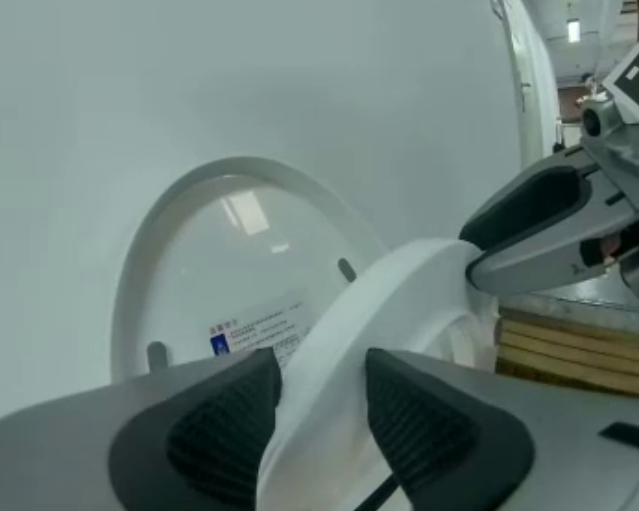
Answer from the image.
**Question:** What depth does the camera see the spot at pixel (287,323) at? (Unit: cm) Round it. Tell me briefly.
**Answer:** 37 centimetres or so.

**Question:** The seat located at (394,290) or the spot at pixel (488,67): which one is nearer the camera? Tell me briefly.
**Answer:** The seat located at (394,290).

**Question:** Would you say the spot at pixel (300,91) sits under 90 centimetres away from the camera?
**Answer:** Yes.

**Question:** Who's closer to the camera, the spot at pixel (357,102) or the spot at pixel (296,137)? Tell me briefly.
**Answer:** The spot at pixel (296,137) is closer to the camera.

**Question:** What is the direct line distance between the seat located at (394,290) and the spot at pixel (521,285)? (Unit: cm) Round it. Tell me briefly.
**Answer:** It comes to 9 centimetres.

